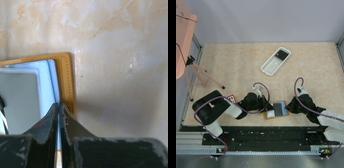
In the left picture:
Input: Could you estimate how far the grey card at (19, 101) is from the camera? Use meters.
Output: 0.160
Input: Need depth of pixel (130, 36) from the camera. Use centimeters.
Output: 11.6
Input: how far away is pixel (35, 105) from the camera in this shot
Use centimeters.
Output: 15.4
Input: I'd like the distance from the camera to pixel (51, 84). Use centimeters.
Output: 14.2
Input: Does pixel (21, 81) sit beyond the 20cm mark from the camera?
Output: No
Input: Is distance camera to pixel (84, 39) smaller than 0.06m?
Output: No
